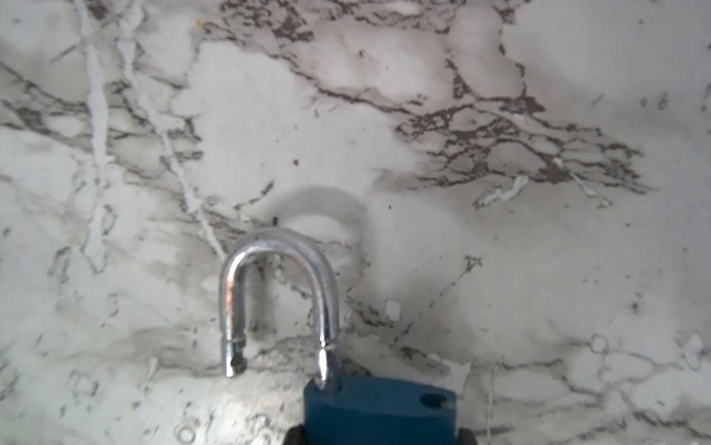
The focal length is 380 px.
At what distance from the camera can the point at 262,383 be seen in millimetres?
110

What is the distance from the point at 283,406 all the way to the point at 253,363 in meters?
0.015

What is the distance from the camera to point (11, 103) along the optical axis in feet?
0.372

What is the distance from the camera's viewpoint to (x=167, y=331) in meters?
0.113

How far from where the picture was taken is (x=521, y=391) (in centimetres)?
10.2

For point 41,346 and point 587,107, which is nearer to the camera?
point 587,107

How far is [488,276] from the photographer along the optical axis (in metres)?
0.101

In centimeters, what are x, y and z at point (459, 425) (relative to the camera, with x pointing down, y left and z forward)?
(5.6, -3.1, 10.5)

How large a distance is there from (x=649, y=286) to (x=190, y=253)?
0.423ft

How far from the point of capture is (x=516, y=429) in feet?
0.338

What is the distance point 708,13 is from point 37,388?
0.211 m

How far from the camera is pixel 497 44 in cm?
9.8

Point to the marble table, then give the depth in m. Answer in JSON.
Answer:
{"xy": [625, 208], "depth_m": 0.096}

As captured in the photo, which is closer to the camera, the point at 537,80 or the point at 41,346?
the point at 537,80

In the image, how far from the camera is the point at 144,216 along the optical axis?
0.365ft

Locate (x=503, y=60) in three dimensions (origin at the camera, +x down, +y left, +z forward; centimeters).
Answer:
(-4.0, -4.0, 9.8)

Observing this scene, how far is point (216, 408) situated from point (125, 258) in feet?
0.157
